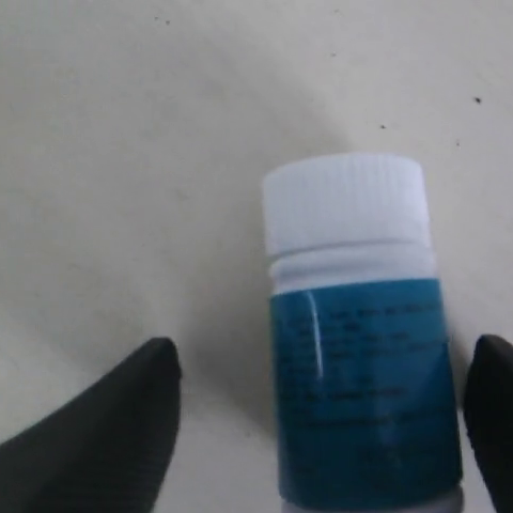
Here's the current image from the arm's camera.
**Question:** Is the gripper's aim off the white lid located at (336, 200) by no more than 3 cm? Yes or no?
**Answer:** no

